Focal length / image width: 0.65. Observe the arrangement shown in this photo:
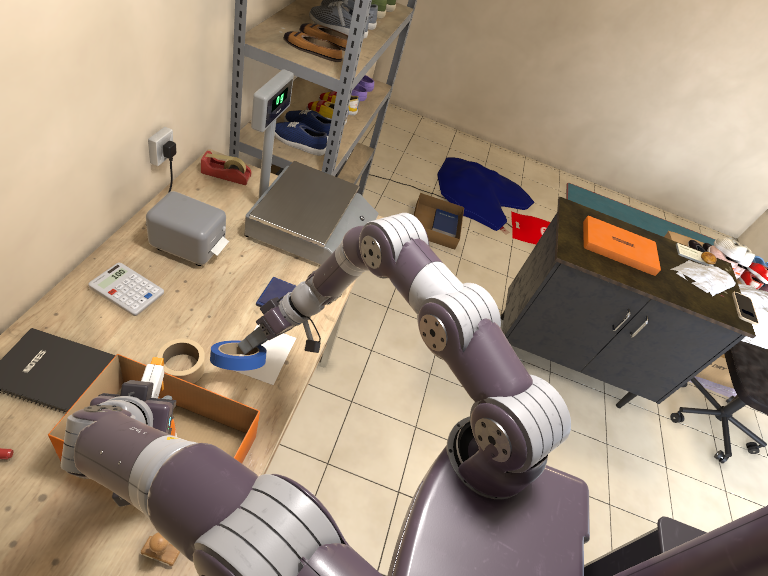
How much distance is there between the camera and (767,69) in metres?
3.283

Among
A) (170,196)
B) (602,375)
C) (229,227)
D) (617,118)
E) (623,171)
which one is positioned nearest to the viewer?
(170,196)

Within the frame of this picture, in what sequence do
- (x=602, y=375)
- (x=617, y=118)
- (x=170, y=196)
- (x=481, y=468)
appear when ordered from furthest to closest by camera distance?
(x=617, y=118) → (x=602, y=375) → (x=170, y=196) → (x=481, y=468)

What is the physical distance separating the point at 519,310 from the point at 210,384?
1541mm

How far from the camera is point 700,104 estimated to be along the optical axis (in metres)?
3.523

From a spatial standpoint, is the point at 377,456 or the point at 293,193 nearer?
the point at 293,193

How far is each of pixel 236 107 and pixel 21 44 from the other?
2.995 feet

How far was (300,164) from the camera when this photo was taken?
1.619m

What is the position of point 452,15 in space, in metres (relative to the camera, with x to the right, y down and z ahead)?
(0.485, -1.931, 3.578)

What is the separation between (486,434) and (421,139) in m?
3.480

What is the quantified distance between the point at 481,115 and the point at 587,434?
2.613 meters

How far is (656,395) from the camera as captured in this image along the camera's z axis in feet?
7.806

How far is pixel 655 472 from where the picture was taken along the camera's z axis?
7.720 feet

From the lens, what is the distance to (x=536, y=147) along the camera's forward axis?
4044mm

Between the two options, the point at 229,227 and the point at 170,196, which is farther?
the point at 229,227

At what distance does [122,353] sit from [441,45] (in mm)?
3389

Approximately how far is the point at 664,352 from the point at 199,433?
1.966 metres

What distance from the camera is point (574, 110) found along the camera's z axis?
3.778m

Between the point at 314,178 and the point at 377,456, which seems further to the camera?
the point at 377,456

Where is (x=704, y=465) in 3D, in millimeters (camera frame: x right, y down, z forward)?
(1558, 863, 2454)

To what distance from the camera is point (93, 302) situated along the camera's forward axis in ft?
3.981

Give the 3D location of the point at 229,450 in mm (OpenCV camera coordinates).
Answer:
(-323, 340, 1056)

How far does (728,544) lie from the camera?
397 mm
